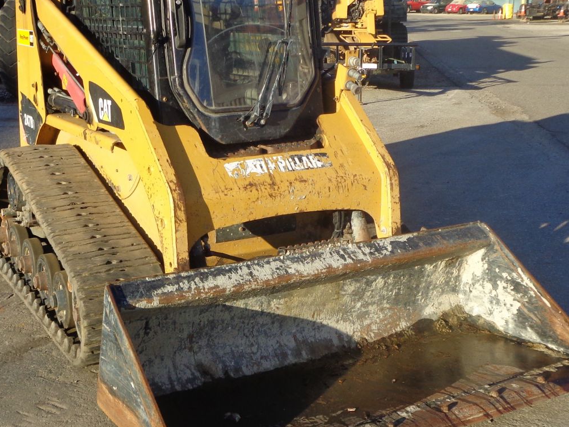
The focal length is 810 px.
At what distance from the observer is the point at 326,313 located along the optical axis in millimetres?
4135

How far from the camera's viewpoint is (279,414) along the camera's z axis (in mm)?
3625

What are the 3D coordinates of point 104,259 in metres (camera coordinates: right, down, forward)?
(-0.87, 0.22, 3.90)

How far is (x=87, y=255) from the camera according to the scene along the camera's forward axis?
3.91 metres

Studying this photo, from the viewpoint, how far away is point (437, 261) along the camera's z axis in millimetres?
4321

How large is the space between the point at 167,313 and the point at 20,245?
5.58 ft

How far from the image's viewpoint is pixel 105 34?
459 centimetres

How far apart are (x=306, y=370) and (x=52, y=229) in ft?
4.74

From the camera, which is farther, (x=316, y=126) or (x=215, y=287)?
(x=316, y=126)

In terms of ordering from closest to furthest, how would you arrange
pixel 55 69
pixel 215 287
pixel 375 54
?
pixel 215 287
pixel 55 69
pixel 375 54

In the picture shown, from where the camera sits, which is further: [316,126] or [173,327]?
[316,126]

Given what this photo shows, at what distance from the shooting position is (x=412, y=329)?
4.40 metres

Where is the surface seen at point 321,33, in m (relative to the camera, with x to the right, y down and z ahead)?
(0.21, -1.04, 4.65)

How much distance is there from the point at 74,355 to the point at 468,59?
61.6 ft

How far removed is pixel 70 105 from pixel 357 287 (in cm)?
219

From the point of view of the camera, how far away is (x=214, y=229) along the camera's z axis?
391 centimetres

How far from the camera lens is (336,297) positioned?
4.13 metres

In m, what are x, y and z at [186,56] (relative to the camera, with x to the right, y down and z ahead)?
(-0.49, -0.80, 4.06)

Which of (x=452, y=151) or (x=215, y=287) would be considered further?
(x=452, y=151)

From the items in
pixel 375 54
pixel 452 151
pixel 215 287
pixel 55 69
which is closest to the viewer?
pixel 215 287

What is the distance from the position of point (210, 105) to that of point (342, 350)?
1.42m

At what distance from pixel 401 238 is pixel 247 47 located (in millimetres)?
1276

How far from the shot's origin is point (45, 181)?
444cm
